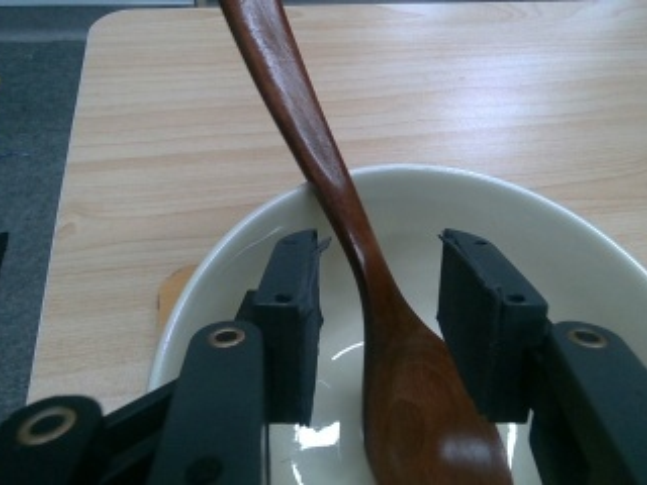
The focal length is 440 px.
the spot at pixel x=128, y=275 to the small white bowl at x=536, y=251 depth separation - 5.1 cm
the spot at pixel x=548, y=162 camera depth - 22.8 cm
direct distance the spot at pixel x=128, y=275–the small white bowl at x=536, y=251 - 14.7 cm
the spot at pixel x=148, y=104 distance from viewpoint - 23.2 cm
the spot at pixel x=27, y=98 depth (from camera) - 110.5 cm
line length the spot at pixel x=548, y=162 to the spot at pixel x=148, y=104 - 21.3 cm
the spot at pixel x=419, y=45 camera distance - 28.3 cm
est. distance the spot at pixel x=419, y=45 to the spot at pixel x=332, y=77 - 7.1 cm
